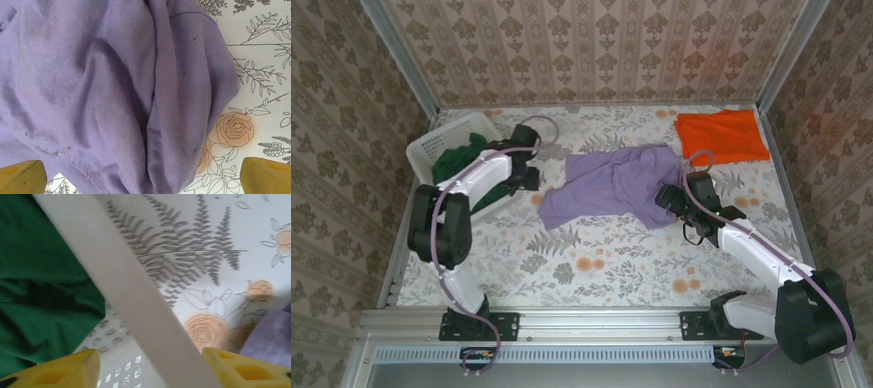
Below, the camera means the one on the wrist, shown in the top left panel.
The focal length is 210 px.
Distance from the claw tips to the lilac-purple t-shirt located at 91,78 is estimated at 8.8 cm.
